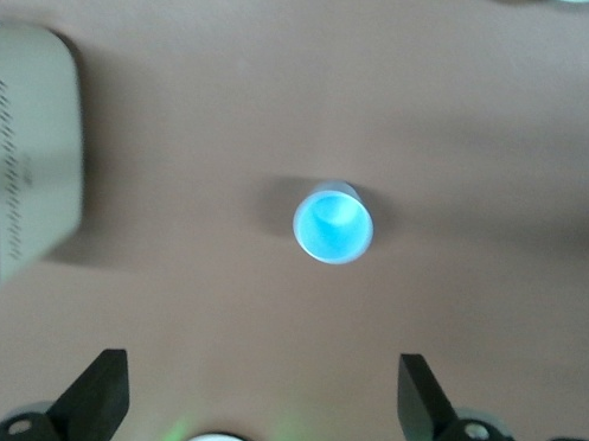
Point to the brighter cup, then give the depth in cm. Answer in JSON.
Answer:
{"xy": [333, 227], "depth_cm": 53.6}

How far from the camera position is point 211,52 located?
49.5cm

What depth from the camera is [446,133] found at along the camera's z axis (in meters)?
0.510

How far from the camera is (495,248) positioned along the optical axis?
555 millimetres

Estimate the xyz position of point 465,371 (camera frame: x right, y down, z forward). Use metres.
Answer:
(0.228, 0.202, 0.621)

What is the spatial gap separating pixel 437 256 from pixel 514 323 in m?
0.139

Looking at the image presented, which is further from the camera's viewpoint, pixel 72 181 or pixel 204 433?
pixel 204 433

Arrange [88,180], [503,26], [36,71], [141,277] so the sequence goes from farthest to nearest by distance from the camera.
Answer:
[141,277], [88,180], [503,26], [36,71]

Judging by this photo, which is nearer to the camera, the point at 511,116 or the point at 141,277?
the point at 511,116

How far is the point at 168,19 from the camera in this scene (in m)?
0.486

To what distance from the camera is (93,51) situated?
19.79 inches

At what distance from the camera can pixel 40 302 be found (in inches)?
24.70

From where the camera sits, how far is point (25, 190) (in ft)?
1.416

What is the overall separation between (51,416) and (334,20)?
1.496 ft

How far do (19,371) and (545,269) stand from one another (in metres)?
0.735

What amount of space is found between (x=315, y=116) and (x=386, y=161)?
97 millimetres

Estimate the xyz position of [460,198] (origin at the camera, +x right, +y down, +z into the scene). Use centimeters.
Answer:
(19.4, -2.6, 53.6)

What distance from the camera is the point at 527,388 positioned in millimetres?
623
